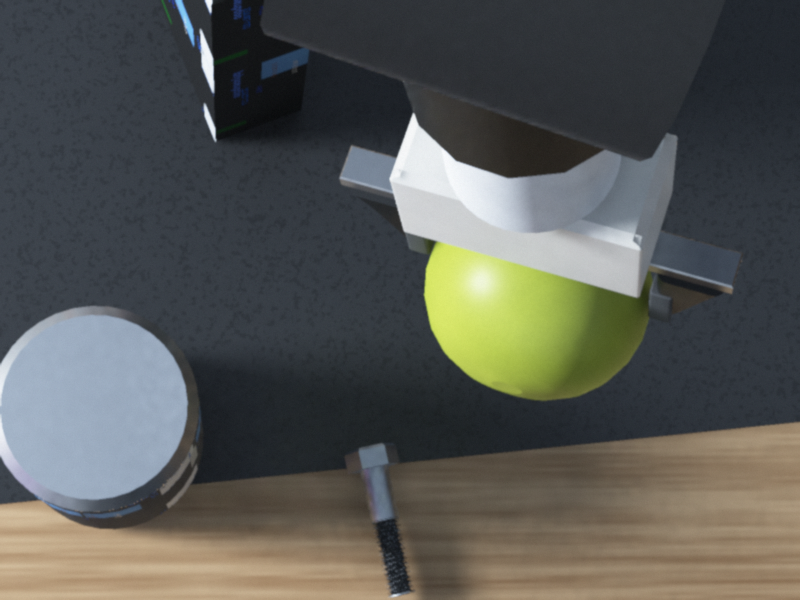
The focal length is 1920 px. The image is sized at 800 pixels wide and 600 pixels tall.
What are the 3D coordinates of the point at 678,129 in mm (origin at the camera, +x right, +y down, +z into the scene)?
(121, -74, 835)

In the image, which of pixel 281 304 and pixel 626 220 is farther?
pixel 281 304

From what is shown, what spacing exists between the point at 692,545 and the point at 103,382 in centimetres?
26.8

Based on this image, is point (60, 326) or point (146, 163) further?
point (146, 163)

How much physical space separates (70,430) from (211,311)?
0.135m

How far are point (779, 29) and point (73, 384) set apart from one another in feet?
1.180

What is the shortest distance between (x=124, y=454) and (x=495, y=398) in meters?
0.188

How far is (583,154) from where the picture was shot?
457mm

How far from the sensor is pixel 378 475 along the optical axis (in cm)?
78.2

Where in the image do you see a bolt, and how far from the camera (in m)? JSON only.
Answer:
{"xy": [382, 509], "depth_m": 0.780}

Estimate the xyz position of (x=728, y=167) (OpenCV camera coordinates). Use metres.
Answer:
(0.143, -0.057, 0.834)

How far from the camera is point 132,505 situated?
0.687 m

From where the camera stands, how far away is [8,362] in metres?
0.685

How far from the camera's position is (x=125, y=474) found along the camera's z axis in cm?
68.0

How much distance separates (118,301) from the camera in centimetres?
80.1

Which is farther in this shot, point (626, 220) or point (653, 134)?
point (626, 220)

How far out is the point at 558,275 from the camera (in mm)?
585

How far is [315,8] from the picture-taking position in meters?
0.385
